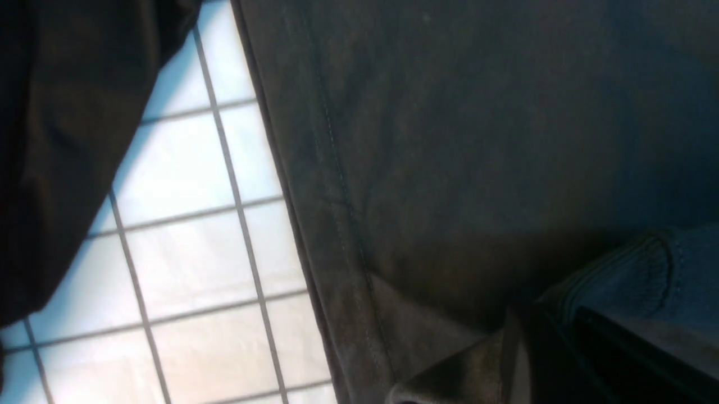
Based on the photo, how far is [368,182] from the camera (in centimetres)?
19.4

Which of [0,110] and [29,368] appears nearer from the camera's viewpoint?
[0,110]

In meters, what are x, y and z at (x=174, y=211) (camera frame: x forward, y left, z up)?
(0.200, 0.073, -0.001)

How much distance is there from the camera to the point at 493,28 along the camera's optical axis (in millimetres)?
181

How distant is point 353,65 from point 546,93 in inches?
2.81

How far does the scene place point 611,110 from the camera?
18.7 centimetres

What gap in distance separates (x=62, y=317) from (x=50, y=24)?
113 mm

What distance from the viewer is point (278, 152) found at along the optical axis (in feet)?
0.64

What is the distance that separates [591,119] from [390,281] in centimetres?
9.6

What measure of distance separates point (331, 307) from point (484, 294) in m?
0.06

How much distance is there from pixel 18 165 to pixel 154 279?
0.206 ft

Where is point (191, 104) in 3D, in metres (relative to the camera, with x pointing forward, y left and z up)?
(0.194, 0.065, 0.040)

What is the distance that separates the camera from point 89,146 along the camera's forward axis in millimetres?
189

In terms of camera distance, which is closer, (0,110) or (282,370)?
(0,110)

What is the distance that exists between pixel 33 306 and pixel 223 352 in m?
0.07

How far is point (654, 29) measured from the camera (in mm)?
180

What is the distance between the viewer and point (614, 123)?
0.617 ft

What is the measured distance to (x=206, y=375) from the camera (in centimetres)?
20.9

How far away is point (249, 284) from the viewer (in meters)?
0.20

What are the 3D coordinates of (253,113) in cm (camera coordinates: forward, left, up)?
(19.4, 4.1, 3.6)
